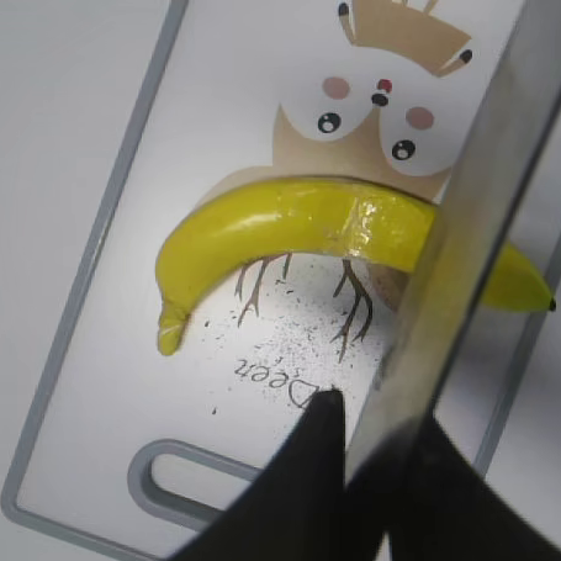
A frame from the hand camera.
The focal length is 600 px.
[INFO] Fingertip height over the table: 7.2 inches
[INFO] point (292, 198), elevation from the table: 1.4 inches
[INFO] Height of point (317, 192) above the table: 1.3 inches
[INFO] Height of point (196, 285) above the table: 1.0 inches
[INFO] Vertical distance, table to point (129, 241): 0.0 inches
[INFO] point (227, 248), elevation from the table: 1.3 inches
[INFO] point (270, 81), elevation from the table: 0.0 inches
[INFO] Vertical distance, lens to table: 11.8 inches
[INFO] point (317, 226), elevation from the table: 1.3 inches
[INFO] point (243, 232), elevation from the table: 1.4 inches
